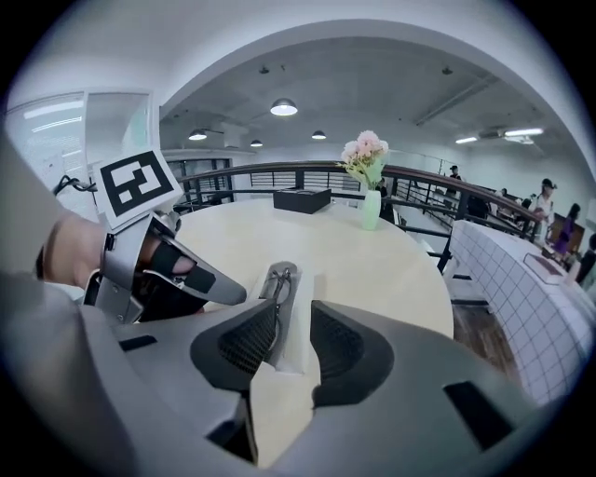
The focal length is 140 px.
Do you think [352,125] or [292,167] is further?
[352,125]

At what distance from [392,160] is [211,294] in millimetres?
6336

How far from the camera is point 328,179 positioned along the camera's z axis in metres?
5.342

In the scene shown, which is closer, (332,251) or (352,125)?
(332,251)

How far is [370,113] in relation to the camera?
3.318 m

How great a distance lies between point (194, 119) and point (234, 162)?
2.832 m

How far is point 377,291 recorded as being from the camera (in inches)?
8.21

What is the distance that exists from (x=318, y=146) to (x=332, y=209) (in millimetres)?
5535

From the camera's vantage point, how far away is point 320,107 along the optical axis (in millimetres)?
3502

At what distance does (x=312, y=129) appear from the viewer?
4361 millimetres

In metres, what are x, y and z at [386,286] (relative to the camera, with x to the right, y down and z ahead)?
(0.161, 0.094, 0.216)

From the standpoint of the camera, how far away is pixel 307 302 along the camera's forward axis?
19.8 centimetres

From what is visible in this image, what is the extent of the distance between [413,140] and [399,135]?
22.18 inches

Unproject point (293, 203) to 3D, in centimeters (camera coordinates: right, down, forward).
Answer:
(-0.6, -12.9, 59.0)

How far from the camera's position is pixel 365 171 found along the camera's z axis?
0.371 metres

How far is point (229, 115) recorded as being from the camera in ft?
11.024
